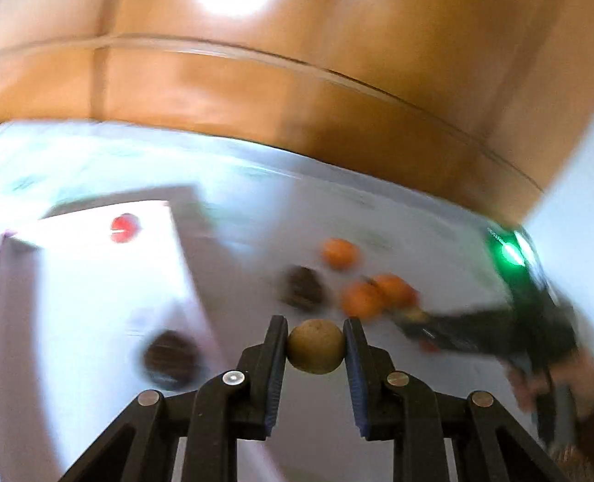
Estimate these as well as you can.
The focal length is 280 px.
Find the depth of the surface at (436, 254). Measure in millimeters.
The surface at (436, 254) has a depth from the camera of 414 mm.
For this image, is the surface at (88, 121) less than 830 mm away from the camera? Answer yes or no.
Yes
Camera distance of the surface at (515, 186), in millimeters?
The surface at (515, 186) appears at a camera distance of 565 mm.
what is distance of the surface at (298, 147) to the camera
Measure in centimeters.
In this image, the depth of the surface at (298, 147) is roughly 49.5 cm.
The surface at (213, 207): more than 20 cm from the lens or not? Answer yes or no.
Yes
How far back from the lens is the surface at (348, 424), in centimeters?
From where the picture was taken, the surface at (348, 424) is about 18.6 cm away.
